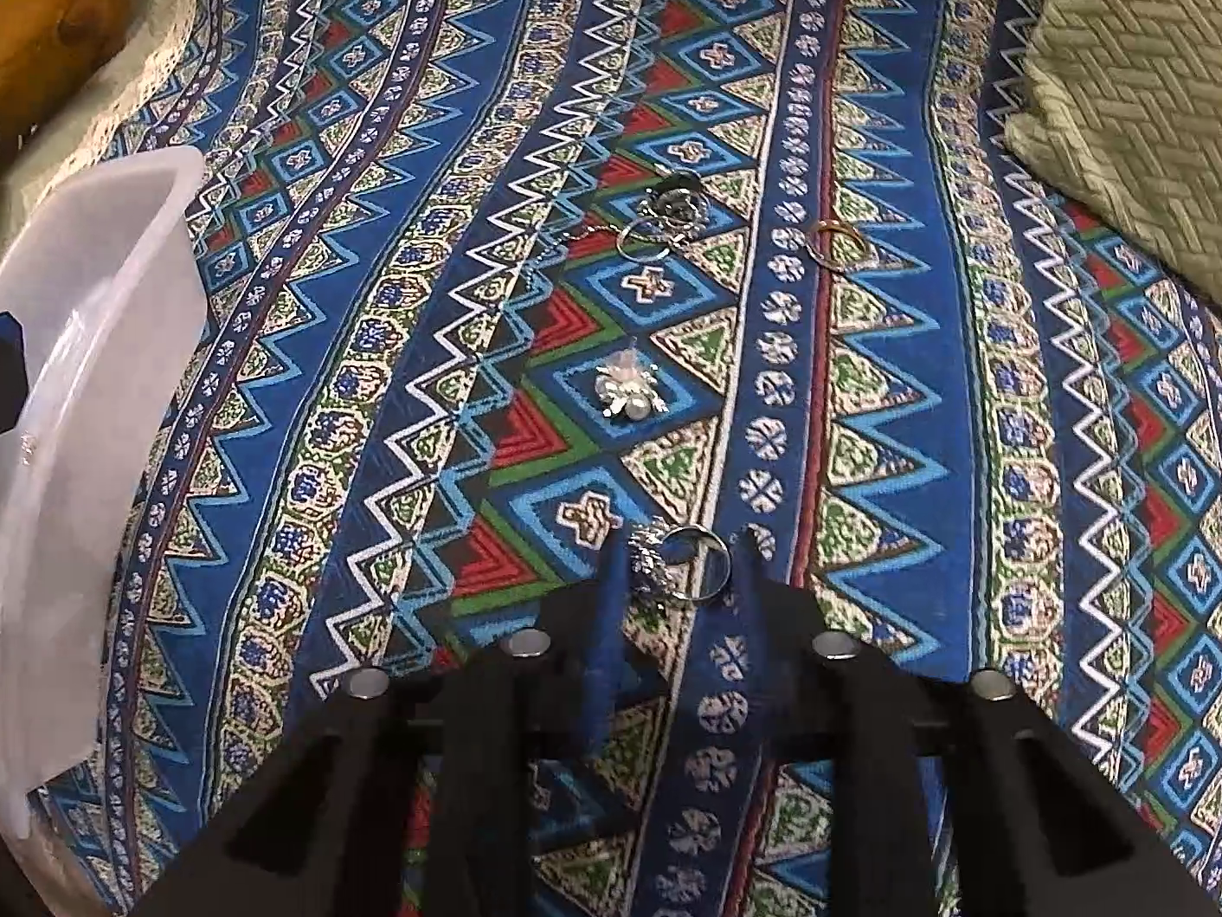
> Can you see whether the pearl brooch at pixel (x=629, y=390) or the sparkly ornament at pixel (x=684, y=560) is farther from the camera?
pearl brooch
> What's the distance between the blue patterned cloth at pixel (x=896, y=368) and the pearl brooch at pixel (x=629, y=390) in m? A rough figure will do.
0.08
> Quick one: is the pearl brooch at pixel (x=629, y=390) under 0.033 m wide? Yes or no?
Yes.
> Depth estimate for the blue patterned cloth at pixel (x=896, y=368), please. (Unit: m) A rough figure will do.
0.15
